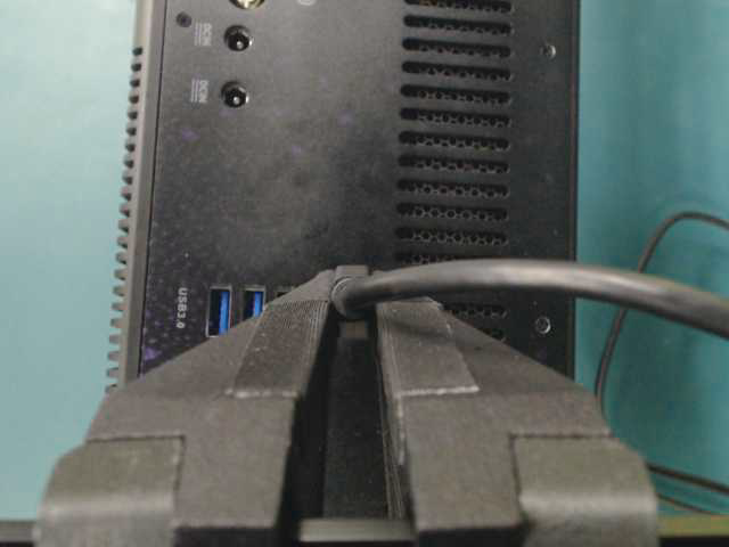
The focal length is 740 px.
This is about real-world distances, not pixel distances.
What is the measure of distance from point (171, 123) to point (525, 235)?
92 millimetres

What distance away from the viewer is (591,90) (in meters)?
0.390

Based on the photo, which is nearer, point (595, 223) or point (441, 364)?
point (441, 364)

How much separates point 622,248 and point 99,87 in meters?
0.276

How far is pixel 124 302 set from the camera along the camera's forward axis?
17.7 cm

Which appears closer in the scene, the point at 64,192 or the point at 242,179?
the point at 242,179

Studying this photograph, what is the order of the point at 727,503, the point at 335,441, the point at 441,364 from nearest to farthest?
the point at 441,364 < the point at 335,441 < the point at 727,503

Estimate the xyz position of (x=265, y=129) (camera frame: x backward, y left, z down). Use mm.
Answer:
(-182, 23, -38)

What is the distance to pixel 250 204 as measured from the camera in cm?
18.1

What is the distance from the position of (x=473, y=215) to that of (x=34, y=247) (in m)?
0.248

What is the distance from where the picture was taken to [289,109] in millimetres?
183

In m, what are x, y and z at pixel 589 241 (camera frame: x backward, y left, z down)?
(-0.387, -0.120, -0.023)

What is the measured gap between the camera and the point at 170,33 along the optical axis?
18.1 centimetres

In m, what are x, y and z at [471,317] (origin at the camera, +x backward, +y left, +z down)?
(-0.191, -0.029, 0.008)

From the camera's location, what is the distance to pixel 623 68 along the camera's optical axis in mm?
392

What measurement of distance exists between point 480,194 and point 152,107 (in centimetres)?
8.4

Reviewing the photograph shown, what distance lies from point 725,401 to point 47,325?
1.116ft

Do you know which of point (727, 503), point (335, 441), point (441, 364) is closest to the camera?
point (441, 364)

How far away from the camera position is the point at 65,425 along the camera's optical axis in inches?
13.69

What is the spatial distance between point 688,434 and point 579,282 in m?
0.319

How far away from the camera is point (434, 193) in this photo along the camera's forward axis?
0.187m

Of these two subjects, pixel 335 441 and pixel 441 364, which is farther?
pixel 335 441

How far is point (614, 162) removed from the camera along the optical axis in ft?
1.277
